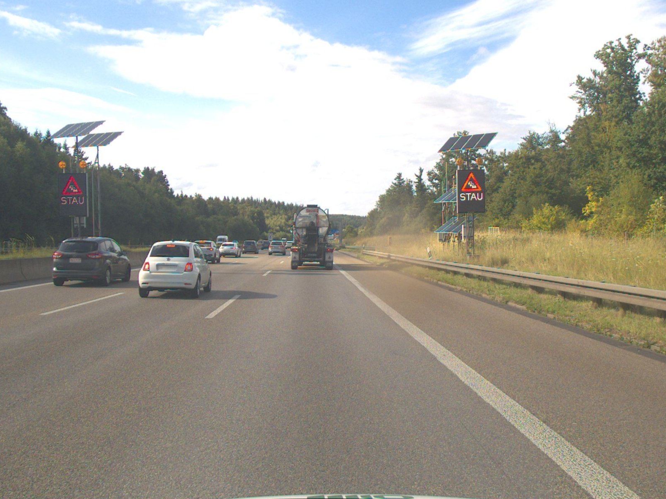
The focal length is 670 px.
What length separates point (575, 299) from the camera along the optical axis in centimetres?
1591

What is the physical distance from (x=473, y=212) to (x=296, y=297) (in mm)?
17210

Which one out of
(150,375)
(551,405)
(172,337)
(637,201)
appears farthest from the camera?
(637,201)

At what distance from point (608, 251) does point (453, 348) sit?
15.7 meters

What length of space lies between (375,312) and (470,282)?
9886mm

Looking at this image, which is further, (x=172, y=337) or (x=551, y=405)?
(x=172, y=337)

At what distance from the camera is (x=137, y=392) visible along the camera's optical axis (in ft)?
22.1

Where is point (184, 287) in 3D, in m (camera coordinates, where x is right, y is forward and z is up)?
(-3.82, 17.23, -0.94)

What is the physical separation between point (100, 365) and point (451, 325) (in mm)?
6694

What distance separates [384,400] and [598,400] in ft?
6.96

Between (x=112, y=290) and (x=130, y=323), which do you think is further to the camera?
(x=112, y=290)

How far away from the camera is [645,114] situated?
65.2m

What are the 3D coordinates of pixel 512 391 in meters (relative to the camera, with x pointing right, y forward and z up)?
(1.88, 7.08, -1.42)

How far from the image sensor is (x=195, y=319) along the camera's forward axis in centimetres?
1339

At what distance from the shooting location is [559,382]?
7505mm

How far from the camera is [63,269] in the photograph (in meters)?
21.0

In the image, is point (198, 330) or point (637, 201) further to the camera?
point (637, 201)

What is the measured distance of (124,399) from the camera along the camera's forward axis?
6.51 meters

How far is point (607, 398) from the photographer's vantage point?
6.76 meters

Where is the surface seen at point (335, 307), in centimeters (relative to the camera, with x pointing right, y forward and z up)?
(5, 1611, -132)

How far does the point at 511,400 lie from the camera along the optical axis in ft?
21.6

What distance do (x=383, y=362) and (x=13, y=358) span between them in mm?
4758

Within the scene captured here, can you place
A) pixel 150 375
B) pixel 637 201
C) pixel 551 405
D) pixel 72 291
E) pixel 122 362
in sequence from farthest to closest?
pixel 637 201 → pixel 72 291 → pixel 122 362 → pixel 150 375 → pixel 551 405
